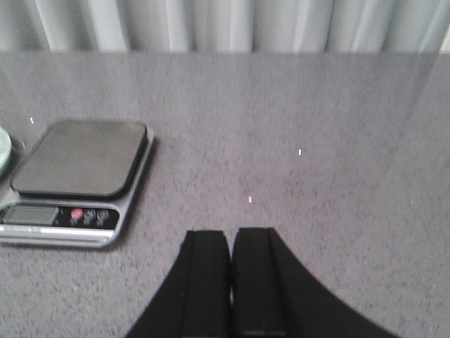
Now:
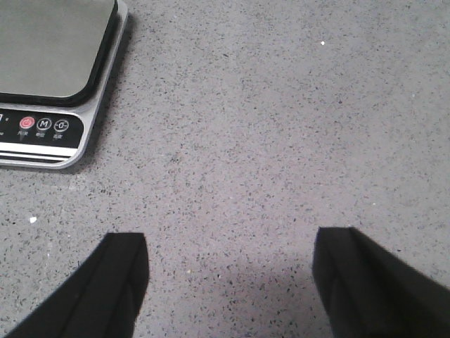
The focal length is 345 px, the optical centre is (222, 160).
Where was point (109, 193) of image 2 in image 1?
[136, 266]
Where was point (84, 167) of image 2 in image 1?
[117, 247]
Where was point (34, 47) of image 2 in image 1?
[86, 160]
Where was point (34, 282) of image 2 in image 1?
[74, 336]
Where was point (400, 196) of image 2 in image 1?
[369, 262]
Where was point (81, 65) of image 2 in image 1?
[120, 171]
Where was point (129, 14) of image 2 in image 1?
[154, 137]
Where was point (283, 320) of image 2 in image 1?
out of view
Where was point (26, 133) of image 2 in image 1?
[76, 221]
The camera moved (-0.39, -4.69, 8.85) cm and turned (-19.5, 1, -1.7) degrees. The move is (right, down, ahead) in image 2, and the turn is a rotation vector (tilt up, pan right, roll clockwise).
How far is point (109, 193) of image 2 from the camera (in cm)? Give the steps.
Same point in image 1: (136, 266)
Lens distortion: small
Corrected for the turn = (136, 266) rotated by (19.5, -1, 1.7) degrees = (132, 143)
Shift in y = 143 - 193 = -50 px
Pixels from centre = 143 - 160 = -17 px
Depth = (focal length * move down - pixels from centre * move ahead) / shift = (345 * (-4.69) - (-17) * 8.85) / (-50) = (-1618.05 - (-150.45)) / (-50) = -1467.6 / (-50) = 29.4 cm
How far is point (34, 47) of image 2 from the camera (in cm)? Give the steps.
Same point in image 1: (86, 160)
Lens distortion: small
Corrected for the turn = (86, 160) rotated by (19.5, -1, 1.7) degrees = (72, 33)
Shift in x = 72 - 34 = 38 px
Pixels from centre = 72 - 222 = -150 px
Depth = (focal length * move right - pixels from centre * move ahead) / shift = (345 * (-0.39) - (-150) * 8.85) / 38 = (-134.55 - (-1327.5)) / 38 = 1192.95 / 38 = 31.4 cm
